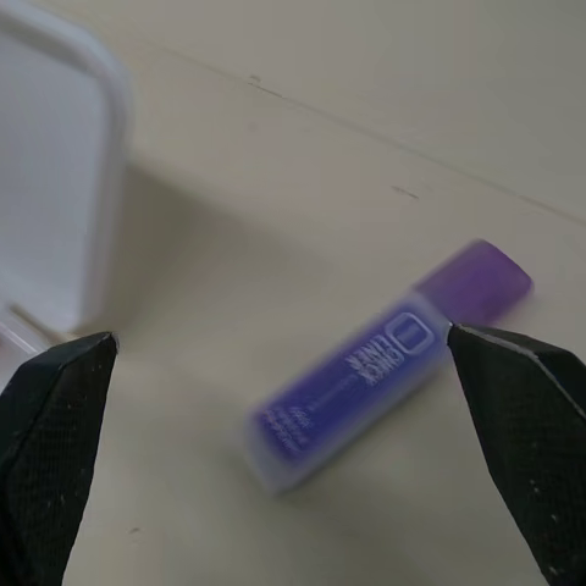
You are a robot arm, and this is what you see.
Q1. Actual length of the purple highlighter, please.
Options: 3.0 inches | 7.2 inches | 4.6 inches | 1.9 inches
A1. 4.6 inches

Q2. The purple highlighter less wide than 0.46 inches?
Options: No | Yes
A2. No

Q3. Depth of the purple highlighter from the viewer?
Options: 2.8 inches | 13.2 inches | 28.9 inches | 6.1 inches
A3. 6.1 inches

